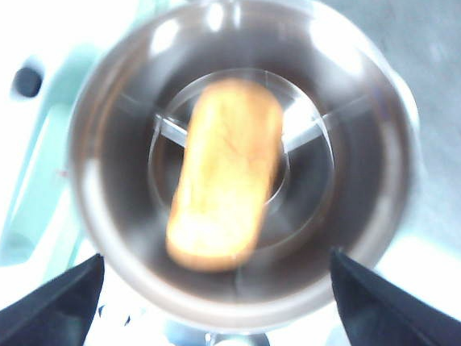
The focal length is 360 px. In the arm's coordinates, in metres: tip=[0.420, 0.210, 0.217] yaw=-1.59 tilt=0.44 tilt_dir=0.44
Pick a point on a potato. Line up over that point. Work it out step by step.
Potato: pixel (226, 174)
Going straight down, the gripper lands at: (239, 242)
Error right in the picture ≈ -0.006 m
Error up in the picture ≈ 0.031 m
Picture right, in the arm's axes = (cos(yaw), sin(yaw)) = (cos(-1.59), sin(-1.59)) = (-0.019, -1.000)
Picture up, in the arm's axes = (-sin(yaw), cos(yaw)) = (1.000, -0.019)
Move = error right × picture right + error up × picture up = -0.006 × (-0.019, -1.000) + 0.031 × (1.000, -0.019) = (0.031, 0.005) m
New position = tip + move = (0.420, 0.210) + (0.031, 0.005) = (0.451, 0.215) m
Distance to move = √(0.031² + 0.005²) = 0.031 m
Lined up to begin with (within 0.02 m)? 0.031 ≥ 0.02, so no
